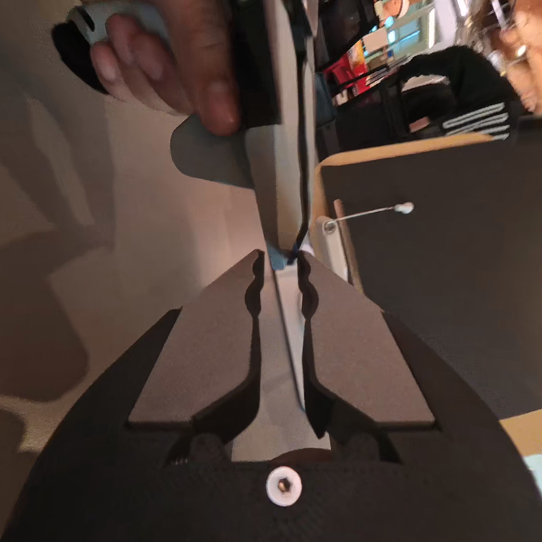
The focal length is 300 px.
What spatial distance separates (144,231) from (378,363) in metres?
0.179

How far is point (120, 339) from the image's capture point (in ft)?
0.562

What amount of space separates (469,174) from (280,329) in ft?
0.871

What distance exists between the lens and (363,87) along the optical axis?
2.293 m

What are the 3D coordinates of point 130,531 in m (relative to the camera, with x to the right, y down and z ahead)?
(-0.021, 0.039, 0.044)

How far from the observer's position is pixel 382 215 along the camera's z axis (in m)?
0.299

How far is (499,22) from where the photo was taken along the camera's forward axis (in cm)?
482.6

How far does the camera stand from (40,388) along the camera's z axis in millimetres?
133

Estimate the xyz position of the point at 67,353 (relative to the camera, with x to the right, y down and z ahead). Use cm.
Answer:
(-9.7, 4.1, 14.6)

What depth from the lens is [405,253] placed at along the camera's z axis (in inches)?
11.65

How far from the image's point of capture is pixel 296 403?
13.20 inches

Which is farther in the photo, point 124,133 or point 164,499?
point 124,133

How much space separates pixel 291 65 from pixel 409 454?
135mm

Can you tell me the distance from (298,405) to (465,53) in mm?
1788

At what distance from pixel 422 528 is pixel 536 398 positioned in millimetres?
368

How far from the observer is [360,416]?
63 mm

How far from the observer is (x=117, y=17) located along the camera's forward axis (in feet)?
0.425

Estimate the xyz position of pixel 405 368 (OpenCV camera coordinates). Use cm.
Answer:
(3.5, 2.5, 7.4)

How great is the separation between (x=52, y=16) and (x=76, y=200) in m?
0.112
